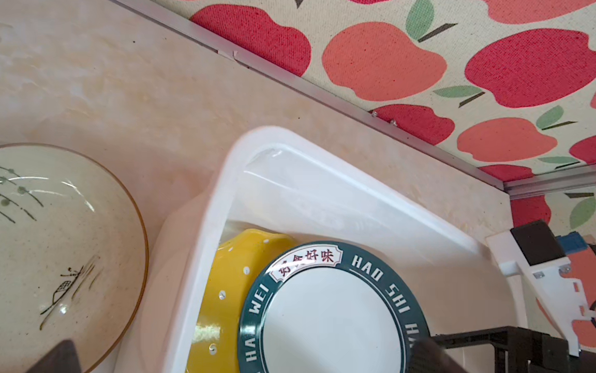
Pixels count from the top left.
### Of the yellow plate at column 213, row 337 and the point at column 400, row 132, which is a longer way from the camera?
The point at column 400, row 132.

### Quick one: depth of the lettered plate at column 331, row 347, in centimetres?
31.1 cm.

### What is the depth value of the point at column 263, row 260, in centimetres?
32.6 cm.

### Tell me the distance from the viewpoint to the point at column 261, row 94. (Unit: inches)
17.7 in.

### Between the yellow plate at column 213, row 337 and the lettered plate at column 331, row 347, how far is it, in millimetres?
100 mm.

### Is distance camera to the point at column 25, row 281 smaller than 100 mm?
No.

